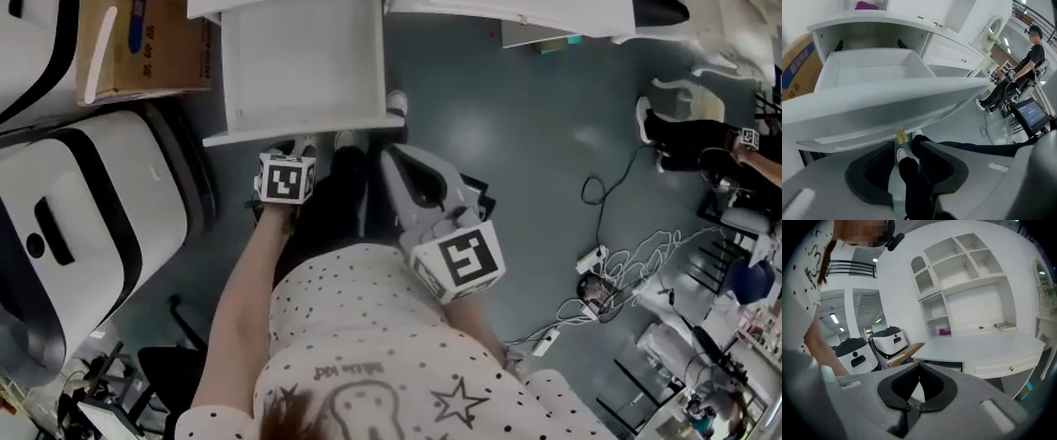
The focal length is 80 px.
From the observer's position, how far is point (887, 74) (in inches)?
11.23

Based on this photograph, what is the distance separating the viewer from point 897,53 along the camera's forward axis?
0.282m

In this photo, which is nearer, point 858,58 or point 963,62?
point 858,58

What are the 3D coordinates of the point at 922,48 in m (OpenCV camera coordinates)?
(0.020, -0.255, 0.291)

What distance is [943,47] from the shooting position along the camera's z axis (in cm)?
30.8

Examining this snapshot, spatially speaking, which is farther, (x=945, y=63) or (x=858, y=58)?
(x=945, y=63)

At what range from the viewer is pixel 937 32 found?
9.24 inches

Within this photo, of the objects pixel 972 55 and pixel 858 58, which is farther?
pixel 972 55

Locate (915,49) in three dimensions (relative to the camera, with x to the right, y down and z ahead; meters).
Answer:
(-0.011, -0.286, 0.327)

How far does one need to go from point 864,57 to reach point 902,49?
6.26 inches

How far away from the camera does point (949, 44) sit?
307 millimetres

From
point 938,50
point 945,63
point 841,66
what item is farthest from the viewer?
point 945,63

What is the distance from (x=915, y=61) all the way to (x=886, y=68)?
128 millimetres

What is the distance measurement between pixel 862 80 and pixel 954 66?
20.71 inches

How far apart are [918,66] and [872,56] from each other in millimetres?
188

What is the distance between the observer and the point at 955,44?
12.45 inches

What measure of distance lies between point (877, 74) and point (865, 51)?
10.0cm

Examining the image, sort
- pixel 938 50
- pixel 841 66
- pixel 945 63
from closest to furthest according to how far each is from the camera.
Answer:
pixel 841 66 → pixel 938 50 → pixel 945 63

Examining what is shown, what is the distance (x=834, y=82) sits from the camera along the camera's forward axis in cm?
17.2

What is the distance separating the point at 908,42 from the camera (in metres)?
0.351

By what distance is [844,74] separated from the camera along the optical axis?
8.17 inches

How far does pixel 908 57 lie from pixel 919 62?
0.231 ft

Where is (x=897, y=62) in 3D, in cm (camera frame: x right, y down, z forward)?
(-9.0, -21.2, 31.6)
